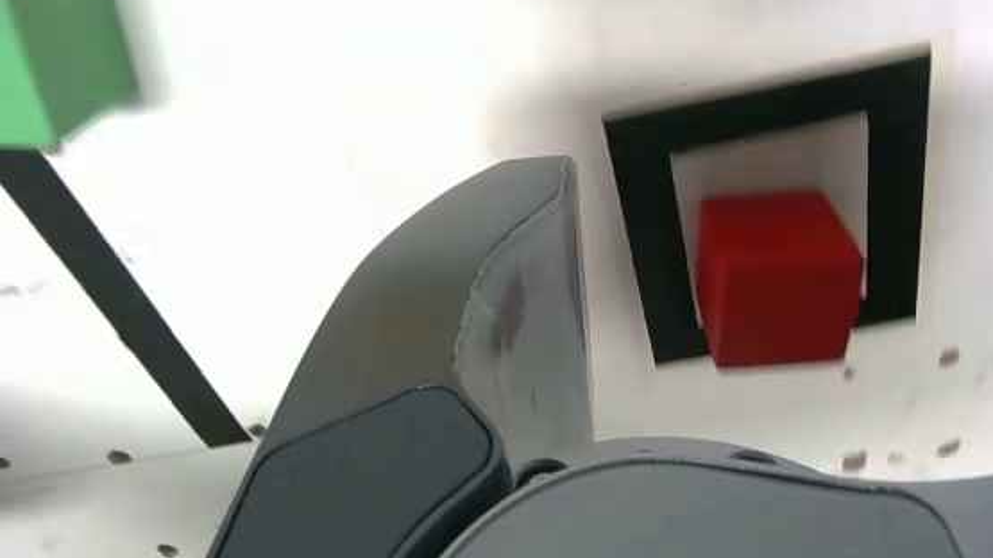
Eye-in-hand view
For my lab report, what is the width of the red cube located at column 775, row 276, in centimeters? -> 5.3 cm.
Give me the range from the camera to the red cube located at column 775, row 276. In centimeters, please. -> 20.2 cm.
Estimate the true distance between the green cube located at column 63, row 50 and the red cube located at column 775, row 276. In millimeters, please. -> 195 mm.
